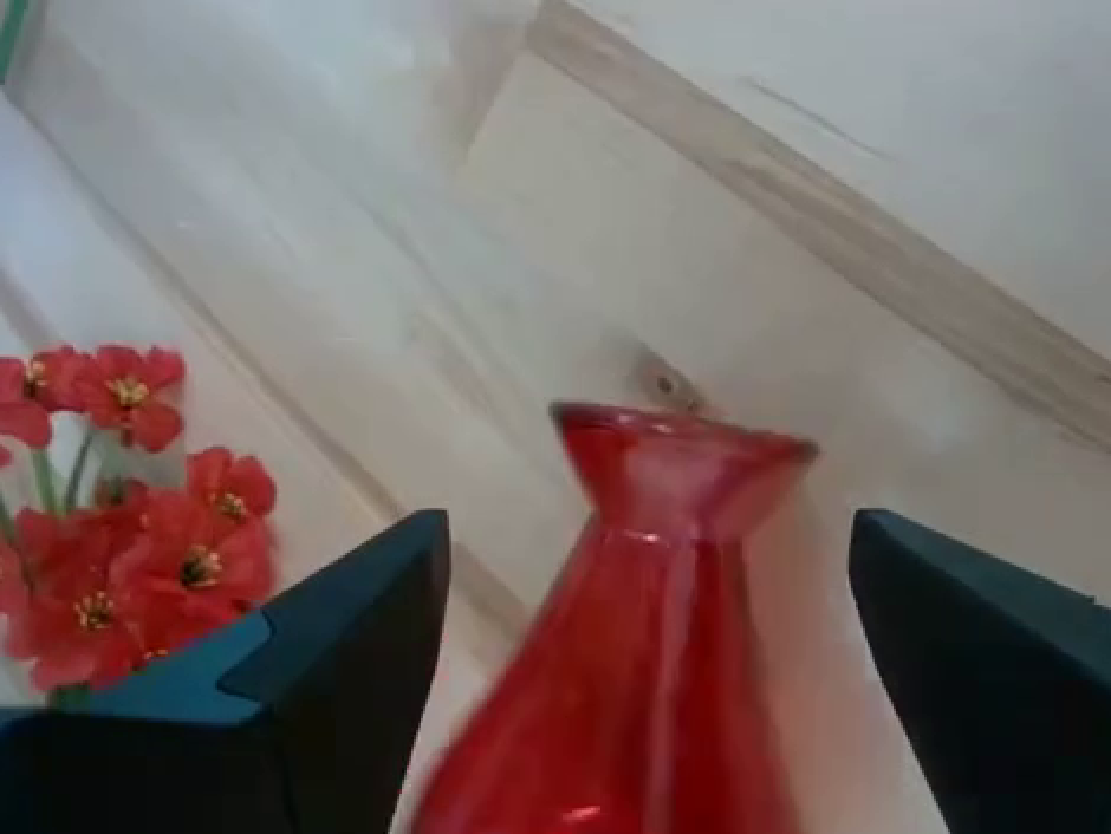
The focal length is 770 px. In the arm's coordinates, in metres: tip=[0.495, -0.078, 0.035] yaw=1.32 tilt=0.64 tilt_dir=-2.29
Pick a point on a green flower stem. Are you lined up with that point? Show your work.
Green flower stem: pixel (46, 487)
Going straight down, the gripper lands at: (706, 533)
Offset right in the image ≈ -0.260 m
Offset up in the image ≈ -0.021 m (measured parallel to the ground, though from here the point appears above the landing spot)
Image right, in the arm's axes = (cos(yaw), sin(yaw)) = (cos(1.32), sin(1.32)) = (0.248, 0.969)
Image up, in the arm's axes = (-sin(yaw), cos(yaw)) = (-0.969, 0.248)
Move = offset right · image right + offset up · image up = -0.260 · (0.248, 0.969) + (-0.021) · (-0.969, 0.248) = (-0.044, -0.257) m
Goal = tip + move = (0.495, -0.078) + (-0.044, -0.257) = (0.451, -0.335) m
Distance to move = √((-0.044)² + (-0.257)²) = 0.261 m
Lined up (within 0.02 m)? 0.261 ≥ 0.02, so no
